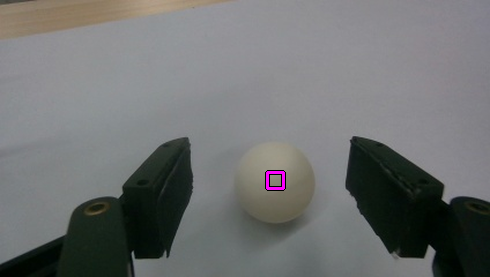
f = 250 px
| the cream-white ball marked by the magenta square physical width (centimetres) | 3.8 |
